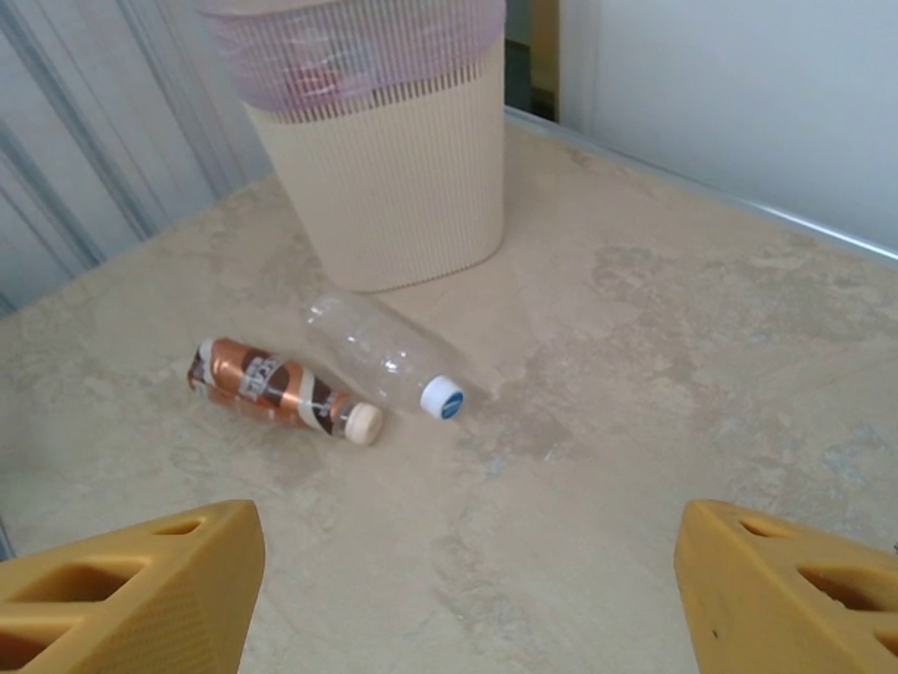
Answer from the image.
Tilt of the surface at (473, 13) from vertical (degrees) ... 5
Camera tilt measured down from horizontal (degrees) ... 48
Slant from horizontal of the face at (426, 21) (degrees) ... 85
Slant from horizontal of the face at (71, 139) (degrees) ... 89
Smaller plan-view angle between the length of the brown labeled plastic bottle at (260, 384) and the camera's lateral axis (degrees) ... 22
